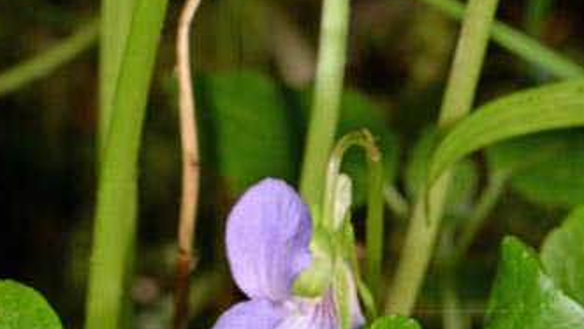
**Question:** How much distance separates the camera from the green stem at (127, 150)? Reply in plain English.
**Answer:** Close to 22.6 cm.

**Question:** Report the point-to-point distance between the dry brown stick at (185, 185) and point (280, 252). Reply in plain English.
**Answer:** Approximately 2.3 cm.

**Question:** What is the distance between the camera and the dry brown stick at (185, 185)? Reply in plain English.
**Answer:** It's about 24.5 cm away.

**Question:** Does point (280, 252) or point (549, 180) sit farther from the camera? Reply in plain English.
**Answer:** Point (549, 180) is the more distant one.

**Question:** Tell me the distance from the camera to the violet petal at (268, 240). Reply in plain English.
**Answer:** It's about 22.3 cm away.

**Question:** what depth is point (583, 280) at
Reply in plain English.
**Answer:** Roughly 24.0 cm from the viewpoint.

